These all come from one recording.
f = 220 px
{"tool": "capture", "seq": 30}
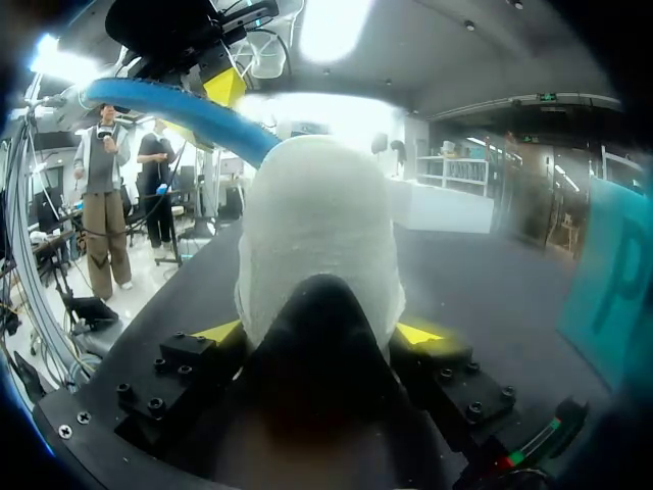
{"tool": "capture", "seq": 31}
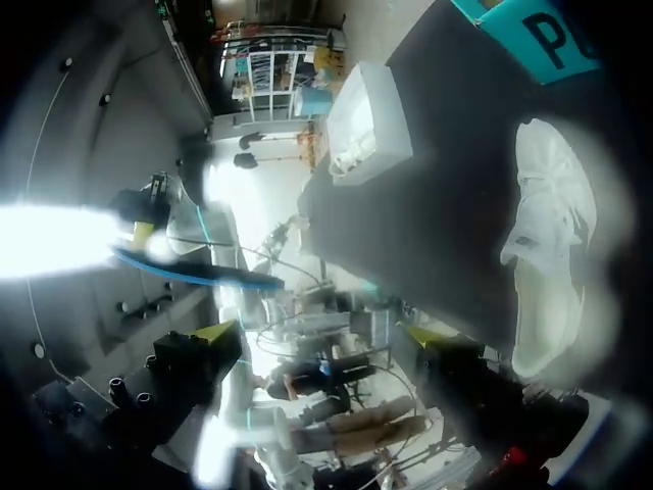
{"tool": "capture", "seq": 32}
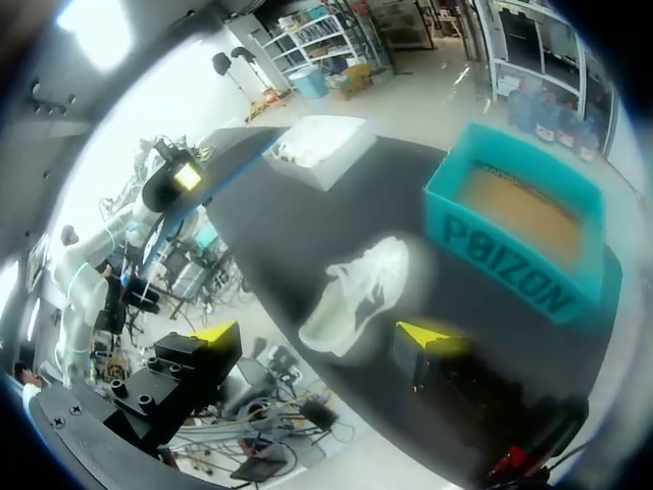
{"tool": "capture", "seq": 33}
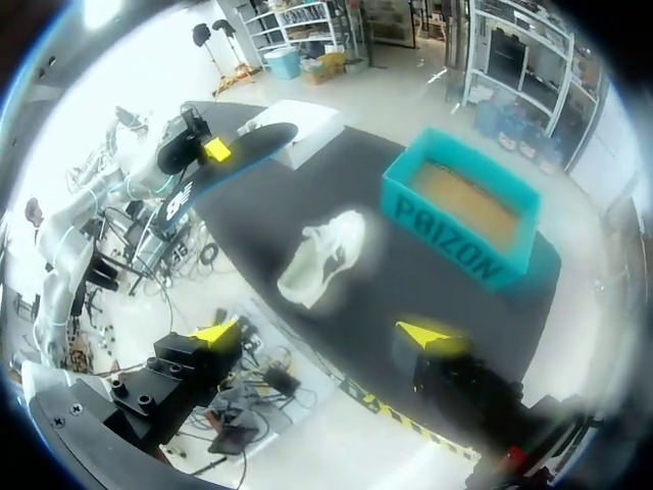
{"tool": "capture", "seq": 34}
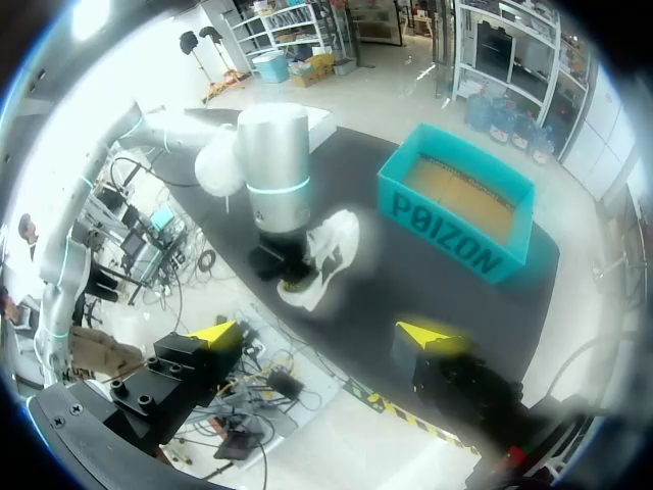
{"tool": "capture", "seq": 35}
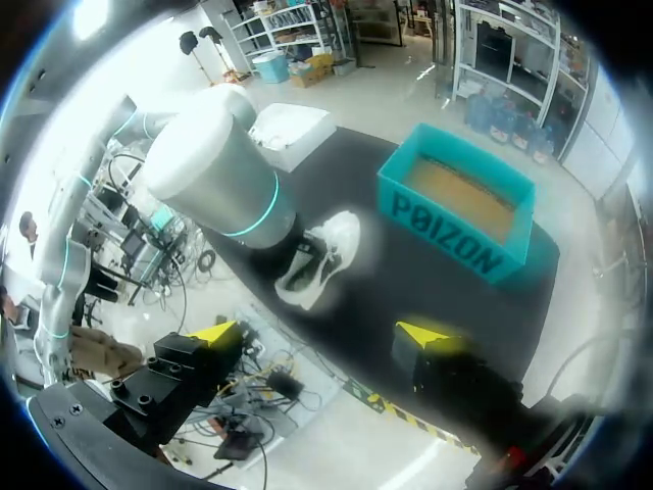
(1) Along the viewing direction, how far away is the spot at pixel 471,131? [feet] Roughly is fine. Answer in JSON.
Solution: {"answer_ft": 5}
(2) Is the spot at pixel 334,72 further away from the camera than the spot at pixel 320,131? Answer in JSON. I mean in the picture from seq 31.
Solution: {"answer": false}
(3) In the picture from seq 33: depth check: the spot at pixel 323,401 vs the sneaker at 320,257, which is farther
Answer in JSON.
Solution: {"answer": "spot at pixel 323,401"}
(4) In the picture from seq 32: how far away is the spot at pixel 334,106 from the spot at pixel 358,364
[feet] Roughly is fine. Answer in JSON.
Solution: {"answer_ft": 11}
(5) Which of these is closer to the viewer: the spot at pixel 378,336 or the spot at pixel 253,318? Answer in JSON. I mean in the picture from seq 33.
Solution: {"answer": "spot at pixel 378,336"}
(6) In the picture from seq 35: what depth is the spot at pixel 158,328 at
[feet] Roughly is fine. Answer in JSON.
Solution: {"answer_ft": 5}
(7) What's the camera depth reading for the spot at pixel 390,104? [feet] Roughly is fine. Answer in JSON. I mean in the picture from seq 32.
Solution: {"answer_ft": 7}
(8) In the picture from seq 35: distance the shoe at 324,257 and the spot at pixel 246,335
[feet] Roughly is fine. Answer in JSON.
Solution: {"answer_ft": 3}
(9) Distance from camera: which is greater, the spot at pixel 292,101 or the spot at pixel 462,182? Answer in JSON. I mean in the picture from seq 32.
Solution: {"answer": "spot at pixel 292,101"}
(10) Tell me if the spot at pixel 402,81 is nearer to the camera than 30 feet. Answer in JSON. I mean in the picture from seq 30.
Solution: {"answer": true}
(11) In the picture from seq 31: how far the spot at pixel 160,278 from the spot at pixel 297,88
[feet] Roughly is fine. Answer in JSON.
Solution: {"answer_ft": 14}
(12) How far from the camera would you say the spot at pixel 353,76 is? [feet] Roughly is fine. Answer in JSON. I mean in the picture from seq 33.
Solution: {"answer_ft": 8}
